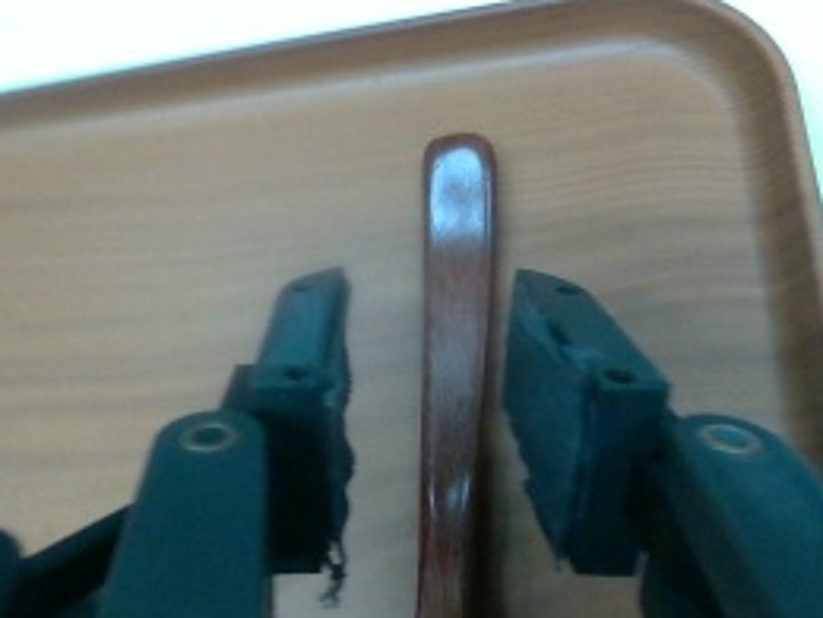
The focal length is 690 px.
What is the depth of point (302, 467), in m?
0.078
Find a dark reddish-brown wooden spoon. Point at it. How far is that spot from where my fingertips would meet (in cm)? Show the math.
Where the fingertips would meet: at (414, 337), depth: about 11.2 cm
Dark reddish-brown wooden spoon: at (454, 378), depth: about 13.7 cm
Forward = object depth - fingertip depth = 13.7 - 11.2 = 2.5 cm
Right of the fingertips: about 1.0 cm
Down from the fingertips: about 1.0 cm
Total distance = sqrt(forward^2 + right^2 + down^2) = sqrt(2.5^2 + 1.0^2 + 1.0^2) = 2.9 cm
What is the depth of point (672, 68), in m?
0.151
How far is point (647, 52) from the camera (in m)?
0.155
